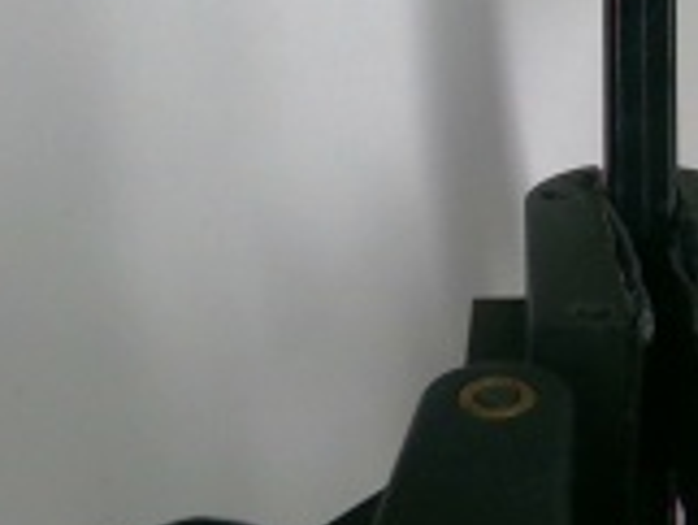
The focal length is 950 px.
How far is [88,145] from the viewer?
0.591 feet

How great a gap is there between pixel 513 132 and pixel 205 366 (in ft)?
0.247

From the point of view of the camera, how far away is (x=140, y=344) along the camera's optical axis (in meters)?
0.184

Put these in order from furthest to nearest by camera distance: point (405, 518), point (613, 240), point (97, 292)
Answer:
point (97, 292) → point (613, 240) → point (405, 518)

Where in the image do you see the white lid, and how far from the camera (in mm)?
[227, 114], 184 mm

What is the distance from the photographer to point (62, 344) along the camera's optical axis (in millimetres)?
181

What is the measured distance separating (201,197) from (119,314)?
2.5 centimetres

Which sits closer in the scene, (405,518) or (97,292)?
(405,518)

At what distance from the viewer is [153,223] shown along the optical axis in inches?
7.20

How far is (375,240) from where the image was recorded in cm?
19.0

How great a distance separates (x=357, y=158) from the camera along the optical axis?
0.617ft

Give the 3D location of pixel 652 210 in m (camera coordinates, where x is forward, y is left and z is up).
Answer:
(0.095, -0.032, 0.005)

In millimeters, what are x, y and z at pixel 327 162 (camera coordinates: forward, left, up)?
(187, 3, 19)

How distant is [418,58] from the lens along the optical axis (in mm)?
189

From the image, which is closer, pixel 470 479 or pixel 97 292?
pixel 470 479

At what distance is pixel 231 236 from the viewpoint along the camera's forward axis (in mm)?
185

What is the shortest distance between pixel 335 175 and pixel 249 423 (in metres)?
0.049

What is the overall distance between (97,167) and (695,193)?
11.6cm
